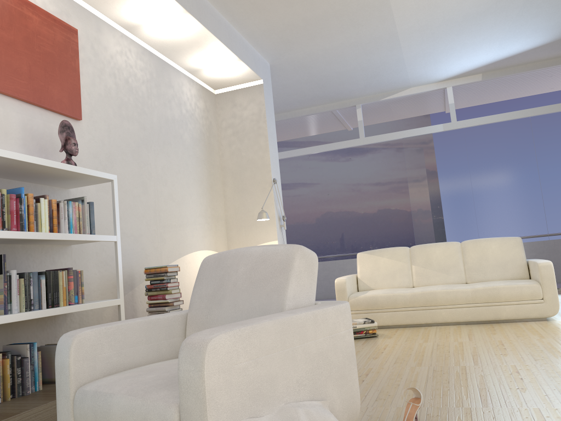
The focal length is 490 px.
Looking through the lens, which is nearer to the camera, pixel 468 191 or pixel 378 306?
pixel 378 306

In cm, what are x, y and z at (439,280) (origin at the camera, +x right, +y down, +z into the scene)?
(180, 80, 550)

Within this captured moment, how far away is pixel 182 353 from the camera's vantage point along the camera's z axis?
4.87ft

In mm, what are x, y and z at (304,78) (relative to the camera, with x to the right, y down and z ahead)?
(366, -2031, 7458)

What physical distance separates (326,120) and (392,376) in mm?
7034

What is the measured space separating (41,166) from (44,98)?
88cm

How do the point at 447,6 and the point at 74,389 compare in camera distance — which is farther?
the point at 447,6

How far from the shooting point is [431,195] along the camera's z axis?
26.7ft

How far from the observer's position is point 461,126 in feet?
26.4

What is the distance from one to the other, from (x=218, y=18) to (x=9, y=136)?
9.13 feet

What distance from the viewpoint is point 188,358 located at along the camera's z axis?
1457mm

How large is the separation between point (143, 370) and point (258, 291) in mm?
556

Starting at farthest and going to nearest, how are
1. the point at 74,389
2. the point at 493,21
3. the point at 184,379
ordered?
1. the point at 493,21
2. the point at 74,389
3. the point at 184,379

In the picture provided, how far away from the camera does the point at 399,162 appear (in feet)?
48.4

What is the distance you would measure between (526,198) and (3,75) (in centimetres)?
725

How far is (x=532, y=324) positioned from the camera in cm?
455

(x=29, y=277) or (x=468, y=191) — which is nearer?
(x=29, y=277)

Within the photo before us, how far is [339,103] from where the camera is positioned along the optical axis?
8750 millimetres

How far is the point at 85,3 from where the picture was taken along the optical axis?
14.2ft

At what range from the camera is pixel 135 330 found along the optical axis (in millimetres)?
2133

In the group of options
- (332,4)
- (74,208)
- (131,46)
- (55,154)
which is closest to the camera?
(74,208)

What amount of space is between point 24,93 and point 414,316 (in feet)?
13.4

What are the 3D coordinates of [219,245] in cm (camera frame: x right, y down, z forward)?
(-78, 45, 623)
